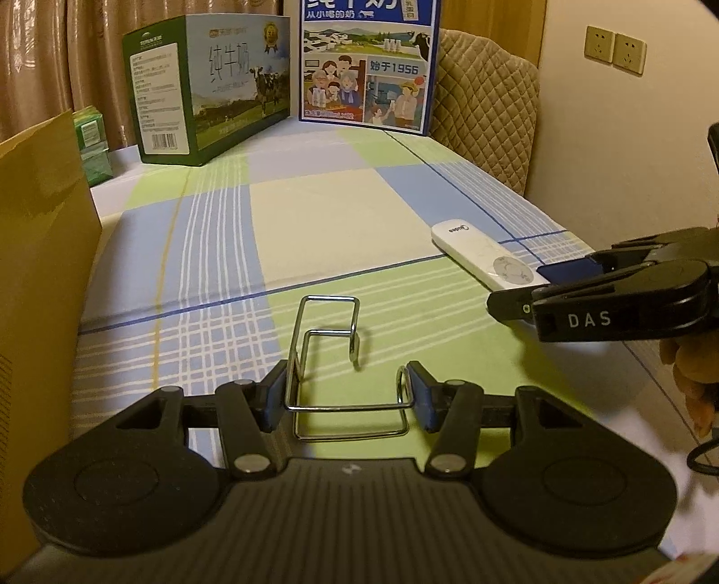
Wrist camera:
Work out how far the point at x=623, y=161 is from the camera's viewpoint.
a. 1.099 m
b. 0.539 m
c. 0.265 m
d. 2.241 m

b

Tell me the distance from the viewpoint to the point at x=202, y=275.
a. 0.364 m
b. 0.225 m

b

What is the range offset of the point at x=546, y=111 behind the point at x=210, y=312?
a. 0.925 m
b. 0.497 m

b

